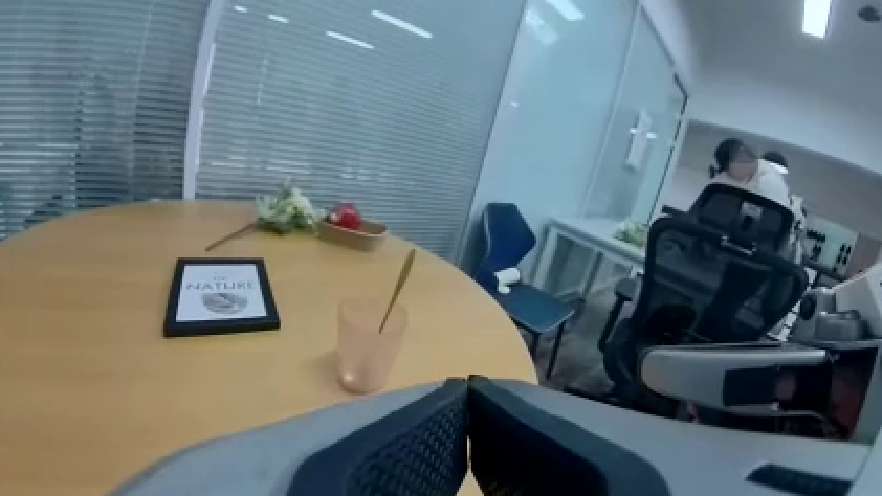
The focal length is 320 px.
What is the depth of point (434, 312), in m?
0.555
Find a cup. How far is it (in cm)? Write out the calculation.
Position in the image: (369, 350)
Opposite edges: (338, 345), (401, 345)
Apparent size = 401 − 338 = 63 px
Real size ≈ 6.9 cm
Distance = focal length × real size / apparent size = 320 × 6.9 / 63 = 35.0 cm
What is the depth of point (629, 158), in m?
2.388
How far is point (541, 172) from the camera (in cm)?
166.6
